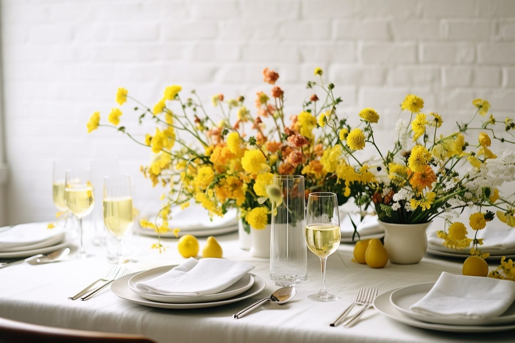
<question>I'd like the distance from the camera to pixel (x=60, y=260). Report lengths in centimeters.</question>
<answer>190cm</answer>
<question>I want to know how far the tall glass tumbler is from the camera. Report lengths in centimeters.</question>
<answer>174cm</answer>
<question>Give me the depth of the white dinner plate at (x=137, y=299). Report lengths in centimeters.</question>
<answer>157cm</answer>
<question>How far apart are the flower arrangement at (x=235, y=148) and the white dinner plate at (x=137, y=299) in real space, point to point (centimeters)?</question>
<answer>40cm</answer>
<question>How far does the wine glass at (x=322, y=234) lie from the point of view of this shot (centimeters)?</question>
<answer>159cm</answer>
